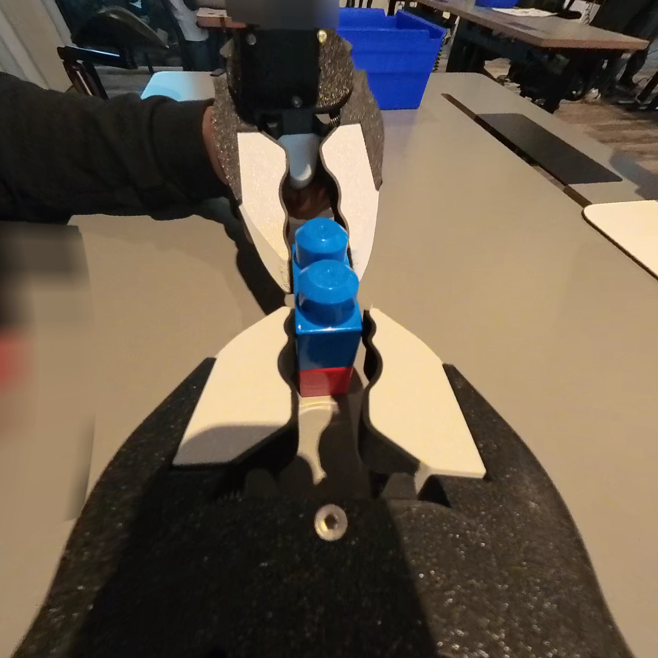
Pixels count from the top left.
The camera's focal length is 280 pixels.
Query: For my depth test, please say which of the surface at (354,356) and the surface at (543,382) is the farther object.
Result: the surface at (543,382)
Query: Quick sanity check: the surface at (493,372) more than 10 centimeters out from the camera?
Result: yes
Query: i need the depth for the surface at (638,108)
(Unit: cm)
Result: 317.8 centimeters
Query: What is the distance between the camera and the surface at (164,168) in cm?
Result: 26.0 centimeters
